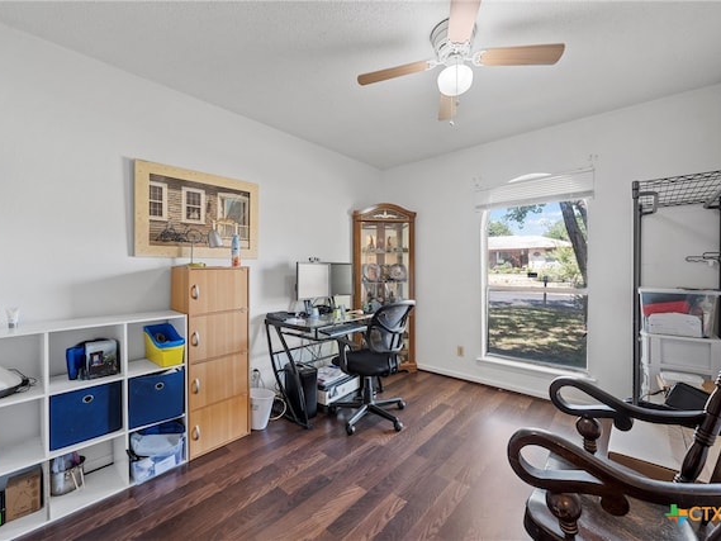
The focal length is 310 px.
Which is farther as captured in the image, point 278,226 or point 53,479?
point 278,226

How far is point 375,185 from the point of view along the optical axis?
4.06m

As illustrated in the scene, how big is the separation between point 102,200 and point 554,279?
3.66 meters

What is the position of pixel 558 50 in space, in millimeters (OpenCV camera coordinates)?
(921, -1024, 1429)

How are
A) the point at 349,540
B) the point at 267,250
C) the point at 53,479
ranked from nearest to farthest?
1. the point at 349,540
2. the point at 53,479
3. the point at 267,250

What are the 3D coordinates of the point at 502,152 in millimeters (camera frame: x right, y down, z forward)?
(1423, -1177, 3088)

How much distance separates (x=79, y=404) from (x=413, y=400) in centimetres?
237

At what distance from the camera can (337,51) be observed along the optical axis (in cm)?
188

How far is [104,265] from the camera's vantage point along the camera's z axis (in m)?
2.06

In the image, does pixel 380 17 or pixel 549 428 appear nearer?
pixel 380 17

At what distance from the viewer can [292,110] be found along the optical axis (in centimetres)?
263

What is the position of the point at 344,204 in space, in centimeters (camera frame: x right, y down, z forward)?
(-18, -77, 366)

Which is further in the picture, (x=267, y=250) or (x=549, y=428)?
(x=267, y=250)

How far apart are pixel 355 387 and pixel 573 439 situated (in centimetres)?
175

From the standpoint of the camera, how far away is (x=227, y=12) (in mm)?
1617

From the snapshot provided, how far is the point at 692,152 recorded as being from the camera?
222 cm

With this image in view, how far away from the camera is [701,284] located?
2204 millimetres

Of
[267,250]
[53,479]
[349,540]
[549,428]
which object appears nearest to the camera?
[349,540]

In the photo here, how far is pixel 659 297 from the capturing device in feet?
6.96

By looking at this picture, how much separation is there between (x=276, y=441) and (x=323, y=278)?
4.86 ft

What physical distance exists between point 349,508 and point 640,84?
3293mm

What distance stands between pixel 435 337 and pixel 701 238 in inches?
93.3

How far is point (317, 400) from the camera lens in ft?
8.84
